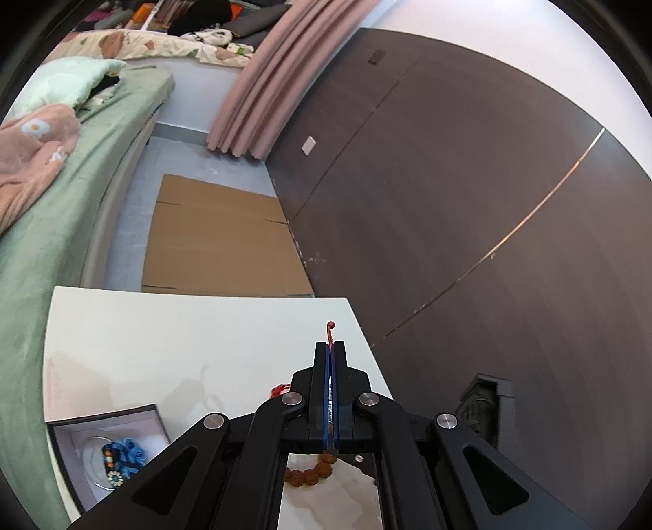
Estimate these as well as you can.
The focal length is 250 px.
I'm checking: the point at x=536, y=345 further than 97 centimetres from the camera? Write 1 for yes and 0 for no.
0
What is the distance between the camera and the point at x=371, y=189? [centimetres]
87.4 centimetres
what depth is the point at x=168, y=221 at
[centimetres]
84.9 centimetres
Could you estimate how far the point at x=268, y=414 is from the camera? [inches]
2.7 inches
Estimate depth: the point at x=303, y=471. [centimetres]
21.7 centimetres
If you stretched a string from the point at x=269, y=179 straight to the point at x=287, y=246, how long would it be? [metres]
0.626 metres
